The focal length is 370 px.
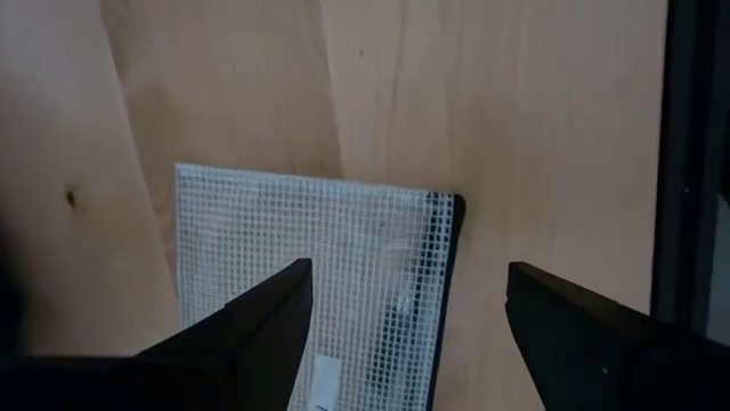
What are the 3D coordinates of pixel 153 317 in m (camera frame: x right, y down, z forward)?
(-0.100, 0.051, 0.172)

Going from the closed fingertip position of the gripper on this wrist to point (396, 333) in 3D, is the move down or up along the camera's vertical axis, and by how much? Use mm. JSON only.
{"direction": "down", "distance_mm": 35}

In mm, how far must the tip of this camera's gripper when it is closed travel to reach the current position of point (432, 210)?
42

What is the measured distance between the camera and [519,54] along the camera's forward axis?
127 millimetres

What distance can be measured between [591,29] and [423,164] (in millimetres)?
72

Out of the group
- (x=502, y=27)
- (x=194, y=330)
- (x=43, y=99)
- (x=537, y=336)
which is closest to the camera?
(x=194, y=330)

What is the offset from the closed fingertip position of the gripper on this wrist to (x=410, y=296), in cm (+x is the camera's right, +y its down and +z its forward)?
(0.8, 1.7, 4.5)

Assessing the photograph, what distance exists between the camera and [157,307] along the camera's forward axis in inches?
6.70

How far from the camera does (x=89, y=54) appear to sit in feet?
0.474

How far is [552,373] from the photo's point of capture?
3.15 inches

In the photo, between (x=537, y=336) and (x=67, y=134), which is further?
(x=67, y=134)

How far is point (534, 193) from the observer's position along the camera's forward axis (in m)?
0.138

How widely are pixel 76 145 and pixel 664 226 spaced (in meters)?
0.236

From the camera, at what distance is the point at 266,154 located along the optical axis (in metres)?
0.147

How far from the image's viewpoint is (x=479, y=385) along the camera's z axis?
16.1 centimetres

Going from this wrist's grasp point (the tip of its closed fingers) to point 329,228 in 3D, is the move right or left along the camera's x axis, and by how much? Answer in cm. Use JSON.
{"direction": "left", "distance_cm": 2.6}

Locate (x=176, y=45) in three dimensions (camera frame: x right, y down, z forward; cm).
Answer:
(-7.3, -6.3, 14.0)

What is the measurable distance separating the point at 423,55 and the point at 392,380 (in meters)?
0.136

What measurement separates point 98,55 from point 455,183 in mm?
149

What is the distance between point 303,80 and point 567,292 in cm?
11.1

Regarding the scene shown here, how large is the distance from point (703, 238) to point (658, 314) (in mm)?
33

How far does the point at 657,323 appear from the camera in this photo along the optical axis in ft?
0.209

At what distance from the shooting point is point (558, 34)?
125 mm

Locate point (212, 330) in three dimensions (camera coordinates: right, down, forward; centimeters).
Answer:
(-2.7, 2.1, 6.4)

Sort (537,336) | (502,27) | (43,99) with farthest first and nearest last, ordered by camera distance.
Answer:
(43,99) > (502,27) > (537,336)

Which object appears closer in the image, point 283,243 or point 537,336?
point 537,336
